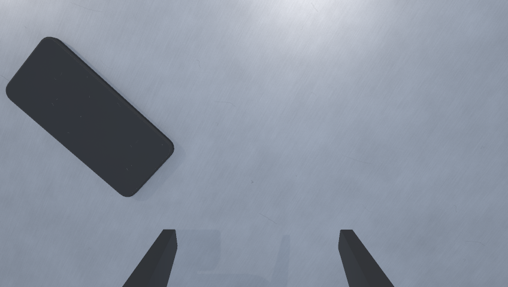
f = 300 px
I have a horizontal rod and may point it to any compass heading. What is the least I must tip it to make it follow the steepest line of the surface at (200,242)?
0 degrees
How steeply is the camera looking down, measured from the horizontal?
79 degrees
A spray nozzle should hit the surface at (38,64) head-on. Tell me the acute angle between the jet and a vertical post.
0 degrees
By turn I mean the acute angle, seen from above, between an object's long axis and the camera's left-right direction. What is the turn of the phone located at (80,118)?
44 degrees
